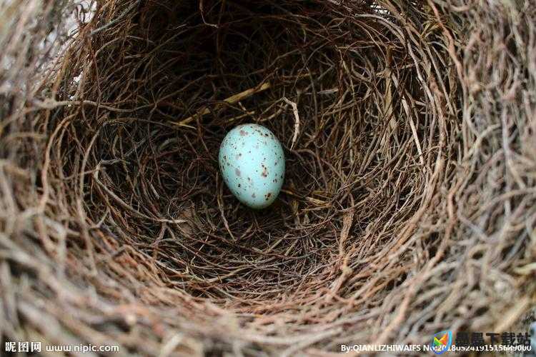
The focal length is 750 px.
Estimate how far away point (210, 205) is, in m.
0.242
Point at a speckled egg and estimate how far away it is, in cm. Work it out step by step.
Location: (252, 165)
Edges: (244, 124), (261, 208)
Apparent size = sqrt((261 - 244)^2 + (208 - 124)^2) = 86 px
Physical size ≈ 2.6 cm
Depth = focal length * physical size / apparent size = 750 * 2.6 / 86 = 22.7 cm
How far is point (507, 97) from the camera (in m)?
0.181
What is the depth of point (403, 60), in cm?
21.7
